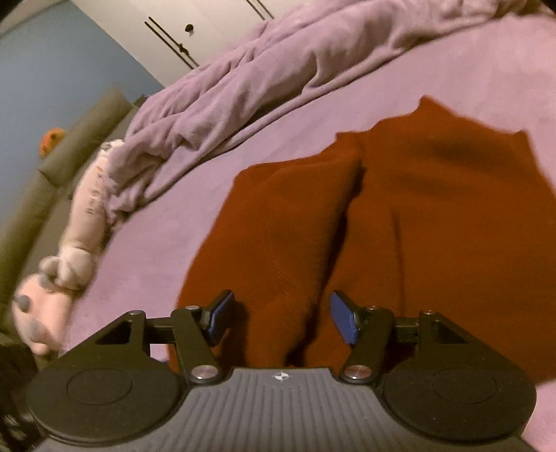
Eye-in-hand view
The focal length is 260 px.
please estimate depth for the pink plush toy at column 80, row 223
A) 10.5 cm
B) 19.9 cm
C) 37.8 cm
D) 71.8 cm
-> D) 71.8 cm
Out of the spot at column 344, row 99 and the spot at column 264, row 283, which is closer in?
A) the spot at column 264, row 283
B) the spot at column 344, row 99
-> A) the spot at column 264, row 283
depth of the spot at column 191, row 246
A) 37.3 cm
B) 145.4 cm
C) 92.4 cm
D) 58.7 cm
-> A) 37.3 cm
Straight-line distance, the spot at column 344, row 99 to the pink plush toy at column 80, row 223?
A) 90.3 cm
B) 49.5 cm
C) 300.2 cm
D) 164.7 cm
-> A) 90.3 cm
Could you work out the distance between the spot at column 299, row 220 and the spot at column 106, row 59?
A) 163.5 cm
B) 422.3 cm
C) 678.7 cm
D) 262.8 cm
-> D) 262.8 cm
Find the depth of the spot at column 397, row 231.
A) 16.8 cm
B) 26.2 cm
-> A) 16.8 cm
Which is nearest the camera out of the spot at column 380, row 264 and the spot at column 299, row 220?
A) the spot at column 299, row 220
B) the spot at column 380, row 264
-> B) the spot at column 380, row 264
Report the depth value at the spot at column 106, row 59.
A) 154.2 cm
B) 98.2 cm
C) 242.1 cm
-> A) 154.2 cm
